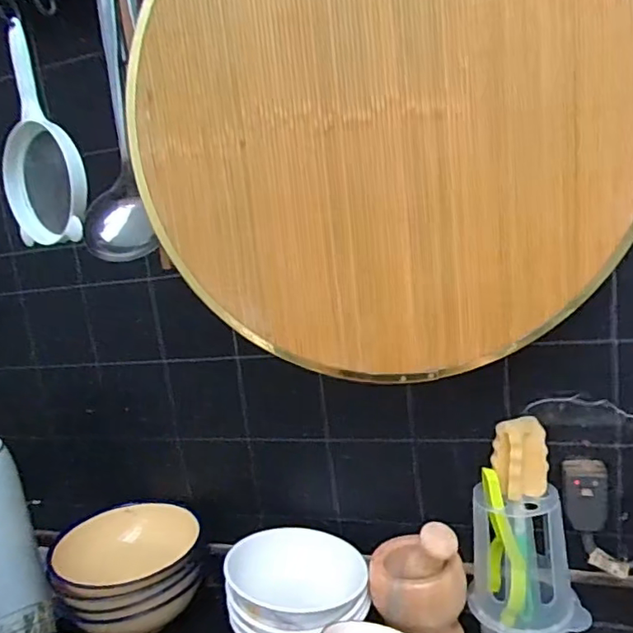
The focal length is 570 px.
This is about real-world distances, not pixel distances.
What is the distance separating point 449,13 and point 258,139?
7.35 inches

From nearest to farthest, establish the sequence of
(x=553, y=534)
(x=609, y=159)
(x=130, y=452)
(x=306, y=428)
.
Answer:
(x=609, y=159), (x=553, y=534), (x=306, y=428), (x=130, y=452)

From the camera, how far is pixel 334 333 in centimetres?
52.7

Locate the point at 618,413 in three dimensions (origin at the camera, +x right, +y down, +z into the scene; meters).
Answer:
(0.321, 0.103, 0.605)

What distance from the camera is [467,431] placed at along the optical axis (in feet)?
2.170

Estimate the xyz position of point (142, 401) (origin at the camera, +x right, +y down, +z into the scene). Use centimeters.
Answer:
(-25.4, 12.4, 81.8)

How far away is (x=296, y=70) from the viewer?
0.485 meters

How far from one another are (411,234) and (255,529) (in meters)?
0.450

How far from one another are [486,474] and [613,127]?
13.70 inches

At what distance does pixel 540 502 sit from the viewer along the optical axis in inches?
22.83

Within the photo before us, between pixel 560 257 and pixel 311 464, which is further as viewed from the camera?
pixel 311 464

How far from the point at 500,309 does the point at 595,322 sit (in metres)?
0.151

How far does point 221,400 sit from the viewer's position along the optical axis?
754mm

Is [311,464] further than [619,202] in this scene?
Yes

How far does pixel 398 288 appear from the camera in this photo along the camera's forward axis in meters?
0.515

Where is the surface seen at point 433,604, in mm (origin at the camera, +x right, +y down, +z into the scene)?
(123, 303, 590)

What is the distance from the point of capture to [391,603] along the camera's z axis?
0.593 meters

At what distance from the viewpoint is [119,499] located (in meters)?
0.812

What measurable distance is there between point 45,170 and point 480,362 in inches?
19.39

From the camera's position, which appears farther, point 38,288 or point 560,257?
point 38,288

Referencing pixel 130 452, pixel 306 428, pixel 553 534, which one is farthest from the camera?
pixel 130 452

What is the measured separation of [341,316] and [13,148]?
0.393m

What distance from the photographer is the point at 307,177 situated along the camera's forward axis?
50.1 cm
